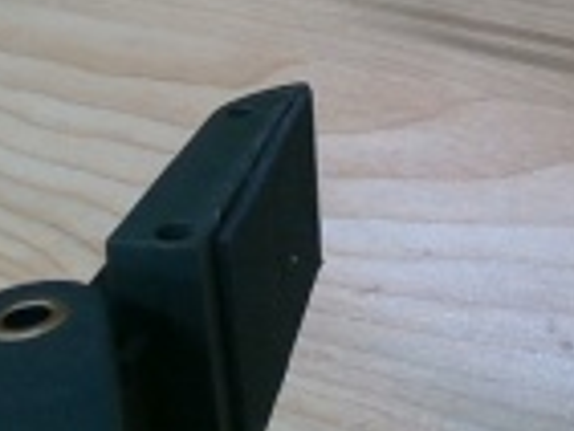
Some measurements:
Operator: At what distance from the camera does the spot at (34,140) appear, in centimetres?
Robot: 25.2
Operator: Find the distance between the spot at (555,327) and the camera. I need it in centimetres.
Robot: 16.3
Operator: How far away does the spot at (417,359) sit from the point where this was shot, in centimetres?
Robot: 17.1
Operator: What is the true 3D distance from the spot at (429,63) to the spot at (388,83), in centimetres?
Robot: 1.1
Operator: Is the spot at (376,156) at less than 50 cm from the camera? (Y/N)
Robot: Y
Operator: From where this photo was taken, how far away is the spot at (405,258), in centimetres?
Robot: 18.5
